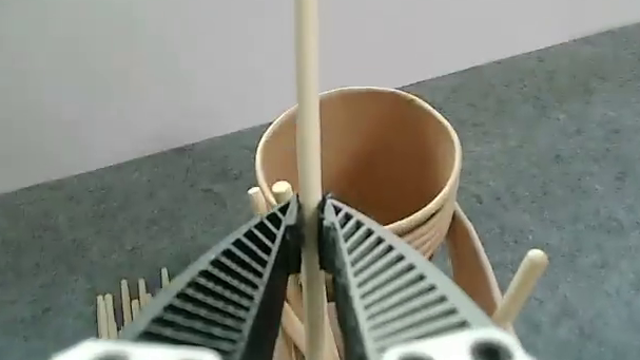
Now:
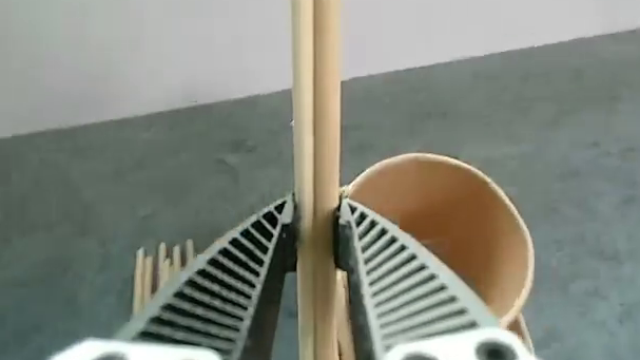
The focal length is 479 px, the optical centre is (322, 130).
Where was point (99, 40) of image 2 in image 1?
[77, 90]
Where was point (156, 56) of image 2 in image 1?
[134, 102]
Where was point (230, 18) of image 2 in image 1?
[204, 57]
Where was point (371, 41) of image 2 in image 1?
[344, 70]
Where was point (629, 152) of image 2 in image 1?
[612, 137]
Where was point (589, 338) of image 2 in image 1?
[608, 312]
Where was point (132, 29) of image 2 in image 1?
[109, 75]
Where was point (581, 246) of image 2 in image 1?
[581, 226]
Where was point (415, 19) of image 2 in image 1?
[383, 44]
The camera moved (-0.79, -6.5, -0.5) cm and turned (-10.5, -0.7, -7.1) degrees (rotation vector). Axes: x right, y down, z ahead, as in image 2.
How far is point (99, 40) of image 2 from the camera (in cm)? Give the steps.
Match in image 1: (77, 90)
Lens distortion: small
With the camera's turn undone = (77, 90) rotated by (10.5, 0.7, 7.1) degrees = (88, -31)
Disparity in y = -31 − 40 = -71 px
Pixels from centre = -31 − 130 = -161 px
Depth = (focal length × move down − pixels from centre × move ahead) ÷ disparity = (479 × (-6.5) − (-161) × (-0.5)) ÷ (-71) = (-3113.5 − 80.5) ÷ (-71) = -3194 ÷ (-71) = 45.0 cm
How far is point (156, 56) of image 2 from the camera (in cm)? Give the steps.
Match in image 1: (134, 102)
Lens distortion: small
With the camera's turn undone = (134, 102) rotated by (10.5, 0.7, 7.1) degrees = (145, -11)
Disparity in y = -11 − 56 = -67 px
Pixels from centre = -11 − 130 = -141 px
Depth = (focal length × move down − pixels from centre × move ahead) ÷ disparity = (479 × (-6.5) − (-141) × (-0.5)) ÷ (-67) = (-3113.5 − 70.5) ÷ (-67) = -3184 ÷ (-67) = 47.5 cm
